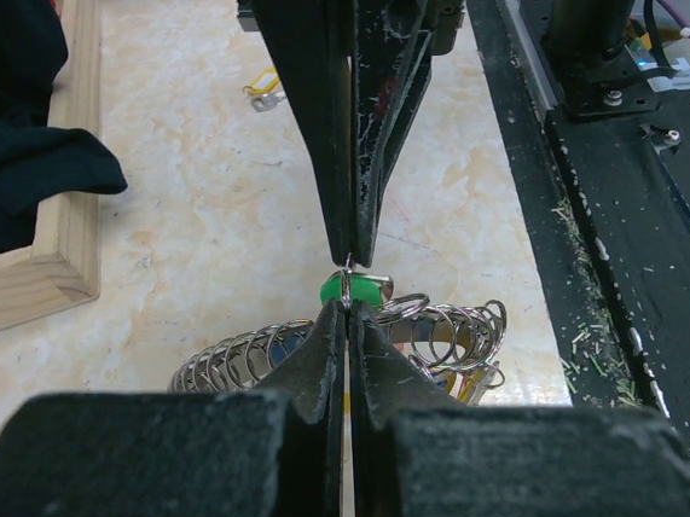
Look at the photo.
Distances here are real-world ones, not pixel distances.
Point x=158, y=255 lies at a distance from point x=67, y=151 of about 95 millimetres.
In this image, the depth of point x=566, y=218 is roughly 336 millimetres.
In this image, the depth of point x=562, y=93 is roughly 377 millimetres.
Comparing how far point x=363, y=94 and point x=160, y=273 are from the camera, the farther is point x=160, y=273.
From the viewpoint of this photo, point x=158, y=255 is 337 millimetres away.
